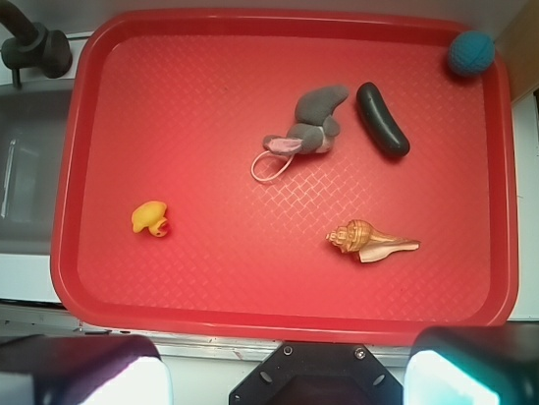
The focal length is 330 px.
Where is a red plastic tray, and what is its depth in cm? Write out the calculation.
Pixel: (271, 284)
Edges: (63, 164), (515, 186)
Apparent span = sqrt((515 - 63)^2 + (186 - 164)^2) = 453 px
True span: about 42.3 cm
Distance from the camera = focal length * true span / apparent span = 330 * 42.3 / 453 = 30.8 cm
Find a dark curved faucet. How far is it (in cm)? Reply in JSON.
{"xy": [21, 44], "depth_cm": 28.1}
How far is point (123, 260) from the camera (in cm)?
29.9
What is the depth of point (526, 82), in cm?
27.7
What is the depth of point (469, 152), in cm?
30.2
